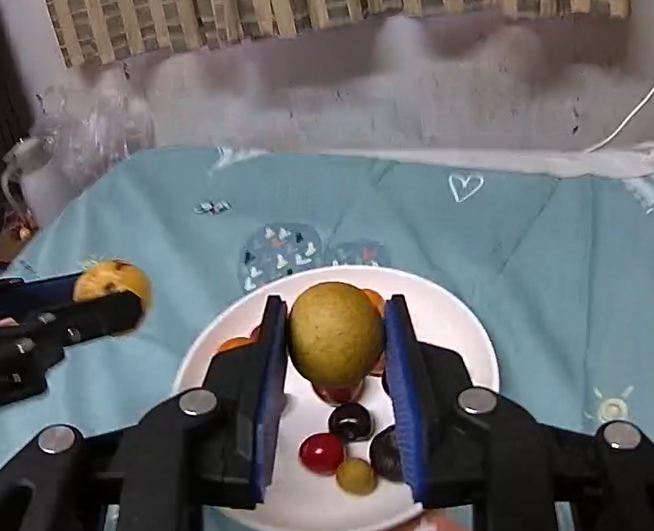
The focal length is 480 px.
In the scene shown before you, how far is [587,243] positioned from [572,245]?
0.017 metres

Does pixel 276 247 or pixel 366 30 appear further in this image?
pixel 366 30

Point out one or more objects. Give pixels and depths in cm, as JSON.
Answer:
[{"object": "smaller olive-yellow round fruit", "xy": [334, 332], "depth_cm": 11.3}]

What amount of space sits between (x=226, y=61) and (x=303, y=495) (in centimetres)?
109.1

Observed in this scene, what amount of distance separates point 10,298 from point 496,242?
427mm

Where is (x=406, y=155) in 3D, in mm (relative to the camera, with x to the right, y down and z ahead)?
(107, -147, 631)

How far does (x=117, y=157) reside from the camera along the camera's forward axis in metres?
1.301

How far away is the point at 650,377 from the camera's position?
1.023 feet

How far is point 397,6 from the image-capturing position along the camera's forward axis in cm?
88.7

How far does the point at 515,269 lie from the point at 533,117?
2.346 feet

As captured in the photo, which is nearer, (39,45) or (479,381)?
(479,381)

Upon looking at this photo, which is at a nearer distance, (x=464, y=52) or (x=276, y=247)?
(x=276, y=247)

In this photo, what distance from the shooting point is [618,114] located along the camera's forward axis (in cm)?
90.8

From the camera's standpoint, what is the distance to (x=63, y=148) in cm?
112.7

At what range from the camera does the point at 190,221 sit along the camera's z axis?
0.614 metres

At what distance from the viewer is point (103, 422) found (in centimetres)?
40.3

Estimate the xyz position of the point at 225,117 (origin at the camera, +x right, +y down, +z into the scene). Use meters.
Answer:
(-0.280, -0.401, 1.258)

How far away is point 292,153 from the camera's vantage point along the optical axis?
27.16 inches
